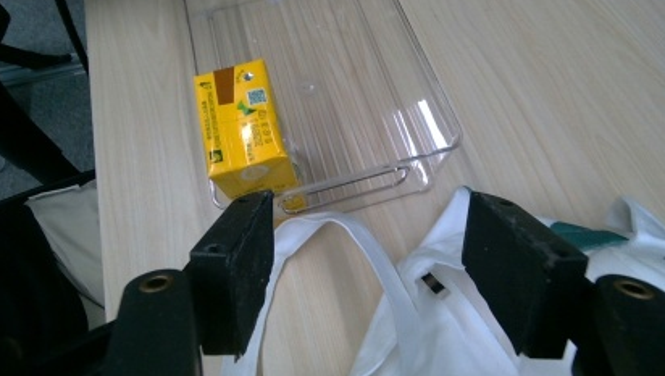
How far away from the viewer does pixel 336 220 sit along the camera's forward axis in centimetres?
22.4

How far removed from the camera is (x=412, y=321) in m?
0.196

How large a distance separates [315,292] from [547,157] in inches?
8.67

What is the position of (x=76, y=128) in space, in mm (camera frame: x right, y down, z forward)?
(-786, -184, 1079)

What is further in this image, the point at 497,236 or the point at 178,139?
the point at 178,139

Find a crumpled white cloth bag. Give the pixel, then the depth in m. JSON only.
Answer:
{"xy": [444, 317], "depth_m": 0.232}

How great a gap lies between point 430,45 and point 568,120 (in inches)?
5.55

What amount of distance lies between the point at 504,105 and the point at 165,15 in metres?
0.351

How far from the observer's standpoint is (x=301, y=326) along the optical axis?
0.826 ft

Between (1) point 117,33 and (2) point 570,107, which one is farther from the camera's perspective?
(1) point 117,33

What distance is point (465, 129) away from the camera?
0.302 metres

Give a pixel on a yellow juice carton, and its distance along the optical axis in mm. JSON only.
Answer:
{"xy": [242, 141], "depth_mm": 177}

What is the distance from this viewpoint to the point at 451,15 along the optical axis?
1.150 ft

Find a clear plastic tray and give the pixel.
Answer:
(433, 116)

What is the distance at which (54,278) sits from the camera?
1.152 ft

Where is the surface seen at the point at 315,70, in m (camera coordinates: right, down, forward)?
(-0.016, -0.112, 0.333)

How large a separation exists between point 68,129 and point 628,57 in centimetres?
132.7

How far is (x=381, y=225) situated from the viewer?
275mm

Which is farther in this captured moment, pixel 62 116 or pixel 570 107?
pixel 62 116

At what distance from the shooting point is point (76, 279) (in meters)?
0.366
